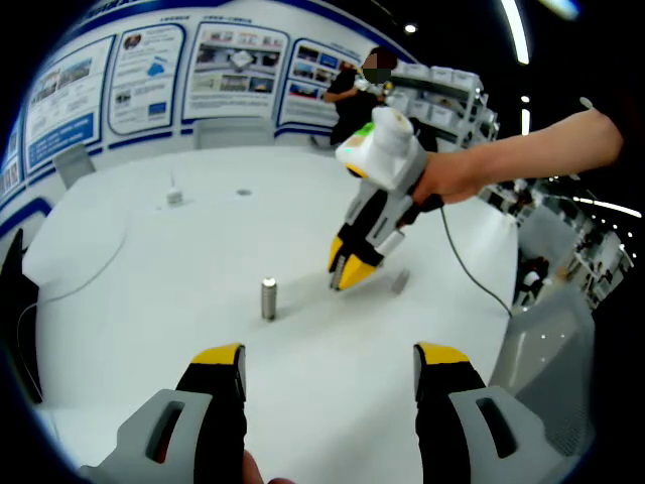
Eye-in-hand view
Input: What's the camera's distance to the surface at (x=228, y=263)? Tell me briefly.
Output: Approximately 283 mm.
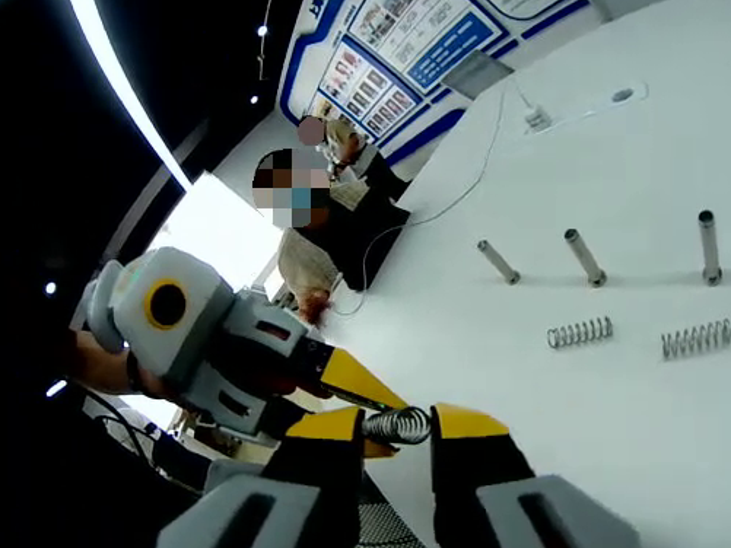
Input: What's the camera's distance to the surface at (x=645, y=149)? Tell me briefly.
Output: Approximately 207 mm.
